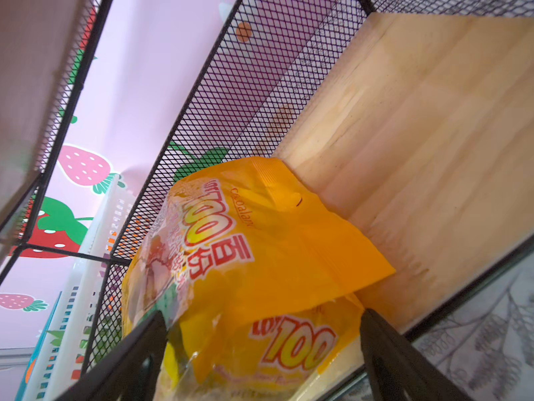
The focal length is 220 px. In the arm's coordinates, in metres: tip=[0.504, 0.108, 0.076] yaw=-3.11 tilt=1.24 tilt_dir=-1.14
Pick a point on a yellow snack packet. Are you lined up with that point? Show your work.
Yellow snack packet: pixel (250, 265)
Going straight down, the gripper lands at: (260, 323)
Gap right in the picture: about 0.007 m, ignoring height (the point only appears left of the landing spot because of the viewpoint)
Gap up in the picture: about 0.020 m
Picture right, in the arm's axes = (cos(yaw), sin(yaw)) = (cos(-3.11), sin(-3.11)) = (-1.000, -0.032)
Picture up, in the arm's axes = (-sin(yaw), cos(yaw)) = (0.032, -1.000)
Move = gap right * picture right + gap up * picture up = 0.007 * (-1.000, -0.032) + 0.020 * (0.032, -1.000) = (-0.006, -0.020) m
Goal = tip + move = (0.504, 0.108) + (-0.006, -0.020) = (0.498, 0.088) m
Distance to move = sqrt((-0.006)^2 + (-0.020)^2) = 0.021 m
Lined up (within 0.02 m)? 0.021 >= 0.02, so no
